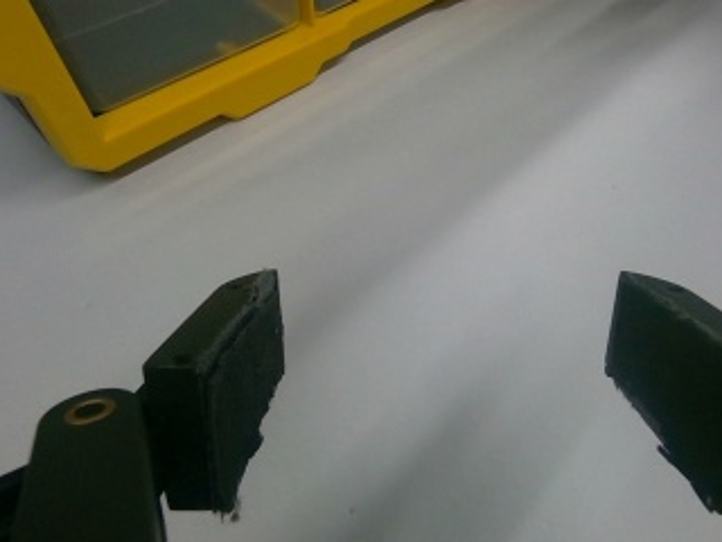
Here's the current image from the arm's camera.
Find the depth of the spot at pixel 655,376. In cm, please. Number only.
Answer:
8
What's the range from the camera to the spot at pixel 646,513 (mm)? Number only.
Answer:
151
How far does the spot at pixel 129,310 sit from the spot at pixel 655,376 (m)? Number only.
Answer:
0.18
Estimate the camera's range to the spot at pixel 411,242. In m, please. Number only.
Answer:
0.21
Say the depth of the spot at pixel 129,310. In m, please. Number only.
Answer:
0.20
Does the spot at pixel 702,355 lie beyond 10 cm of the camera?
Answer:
No
